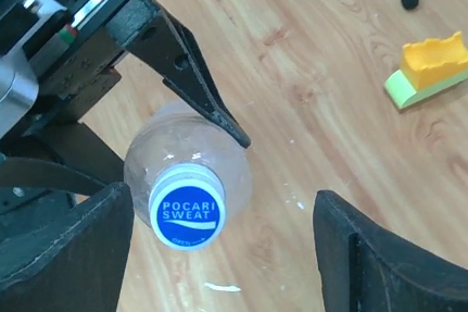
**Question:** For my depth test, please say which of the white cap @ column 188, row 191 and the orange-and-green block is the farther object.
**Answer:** The orange-and-green block

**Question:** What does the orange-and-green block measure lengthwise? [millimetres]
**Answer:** Approximately 82 mm

